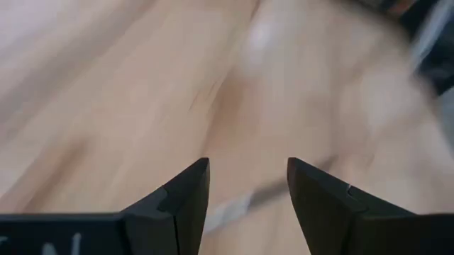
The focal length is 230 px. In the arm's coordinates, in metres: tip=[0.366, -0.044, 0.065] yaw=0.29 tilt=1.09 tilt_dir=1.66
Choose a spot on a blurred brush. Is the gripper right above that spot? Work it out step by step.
Blurred brush: at (234, 206)
Going straight down, the gripper lands at: (206, 219)
Offset right in the picture ≈ 0.020 m
Offset up in the picture ≈ 0.013 m
Picture right, in the arm's axes = (cos(yaw), sin(yaw)) = (cos(0.29), sin(0.29)) = (0.958, 0.286)
Picture up, in the arm's axes = (-sin(yaw), cos(yaw)) = (-0.286, 0.958)
Move = offset right × picture right + offset up × picture up = 0.020 × (0.958, 0.286) + 0.013 × (-0.286, 0.958) = (0.015, 0.018) m
New position = tip + move = (0.366, -0.044) + (0.015, 0.018) = (0.381, -0.026) m
Distance to move = √(0.015² + 0.018²) = 0.023 m
Lined up (within 0.02 m)? 0.023 ≥ 0.02, so no
